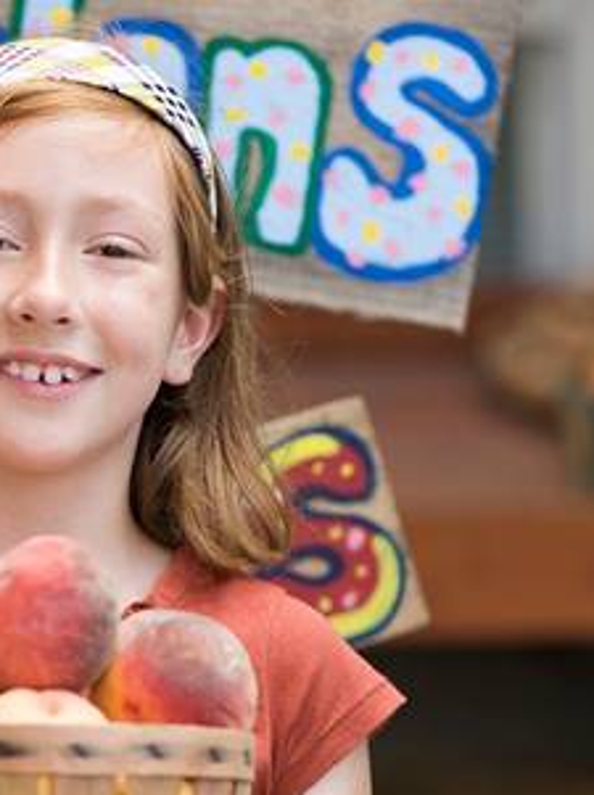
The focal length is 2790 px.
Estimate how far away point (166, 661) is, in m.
2.047
